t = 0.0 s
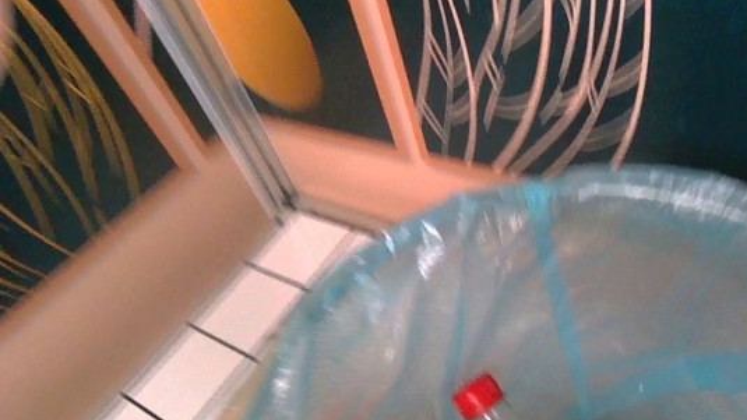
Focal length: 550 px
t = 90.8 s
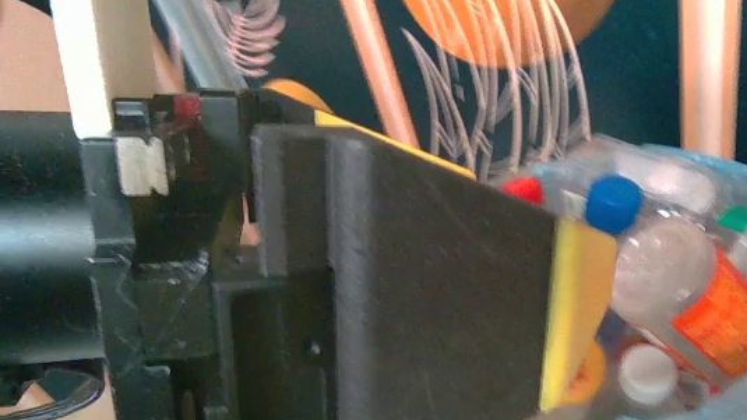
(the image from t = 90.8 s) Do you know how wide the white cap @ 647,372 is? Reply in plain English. For the white cap @ 647,372, the width is 0.034 meters.
